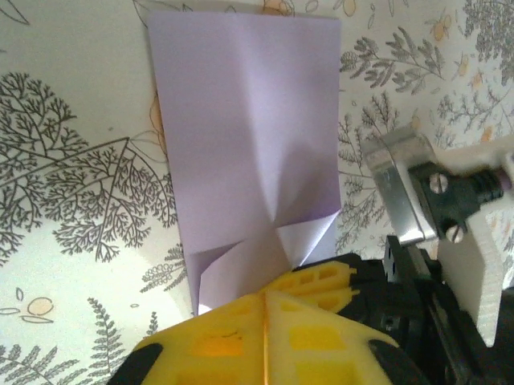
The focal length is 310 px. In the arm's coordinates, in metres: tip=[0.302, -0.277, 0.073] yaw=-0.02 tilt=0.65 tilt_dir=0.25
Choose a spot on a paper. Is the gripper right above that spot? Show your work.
Paper: at (249, 120)
Where the gripper would land: (187, 242)
Error right in the image ≈ 0.033 m
Error up in the image ≈ 0.051 m
Image right, in the arm's axes = (cos(yaw), sin(yaw)) = (cos(-0.02), sin(-0.02)) = (1.000, -0.020)
Image up, in the arm's axes = (-sin(yaw), cos(yaw)) = (0.020, 1.000)
Move = error right × image right + error up × image up = 0.033 × (1.000, -0.020) + 0.051 × (0.020, 1.000) = (0.034, 0.050) m
Goal = tip + move = (0.302, -0.277) + (0.034, 0.050) = (0.336, -0.227) m
Distance to move = √(0.034² + 0.050²) = 0.060 m
Lined up (within 0.02 m)? 0.060 ≥ 0.02, so no
